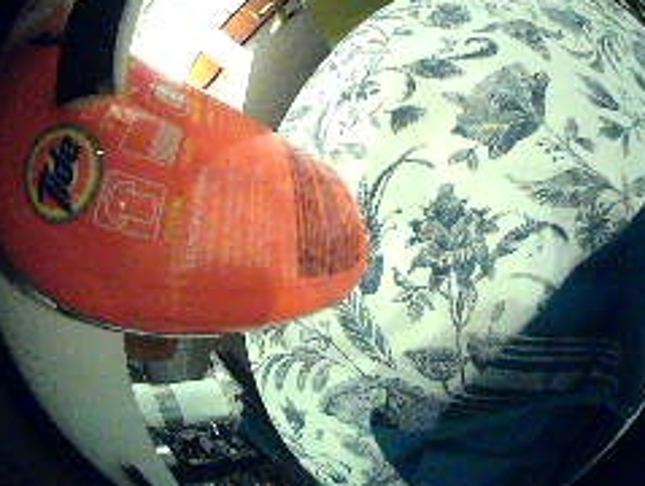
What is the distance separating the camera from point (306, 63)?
161.3 cm

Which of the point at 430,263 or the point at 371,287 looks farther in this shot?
the point at 371,287

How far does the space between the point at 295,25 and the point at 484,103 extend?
3.848 m

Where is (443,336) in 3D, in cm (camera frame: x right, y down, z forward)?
(8.9, 7.6, 13.7)

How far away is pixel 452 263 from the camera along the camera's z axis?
0.139 meters

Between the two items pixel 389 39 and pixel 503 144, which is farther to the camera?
pixel 389 39

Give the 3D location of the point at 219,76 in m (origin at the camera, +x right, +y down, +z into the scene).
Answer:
(-2.224, -3.173, 2.971)

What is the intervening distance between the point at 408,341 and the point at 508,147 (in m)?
0.180

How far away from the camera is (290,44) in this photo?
193.2 centimetres

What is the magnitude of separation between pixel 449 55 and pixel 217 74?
4884 millimetres

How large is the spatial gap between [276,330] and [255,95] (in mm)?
2847

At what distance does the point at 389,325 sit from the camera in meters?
0.164

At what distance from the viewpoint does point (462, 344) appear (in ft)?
0.418

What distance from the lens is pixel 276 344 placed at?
0.237m

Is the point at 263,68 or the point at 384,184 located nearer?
the point at 384,184

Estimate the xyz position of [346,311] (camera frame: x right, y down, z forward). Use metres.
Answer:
(0.021, 0.065, 0.189)

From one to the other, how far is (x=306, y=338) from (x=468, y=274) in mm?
166

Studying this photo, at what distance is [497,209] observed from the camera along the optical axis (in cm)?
11.8

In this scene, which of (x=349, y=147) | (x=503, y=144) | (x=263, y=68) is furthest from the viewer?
(x=263, y=68)

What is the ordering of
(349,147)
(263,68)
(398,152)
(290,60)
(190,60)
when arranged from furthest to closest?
(190,60), (263,68), (290,60), (349,147), (398,152)

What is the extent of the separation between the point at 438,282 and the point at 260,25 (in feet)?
17.951

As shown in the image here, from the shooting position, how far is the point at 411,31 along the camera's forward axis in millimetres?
160

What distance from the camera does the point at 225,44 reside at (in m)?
2.515
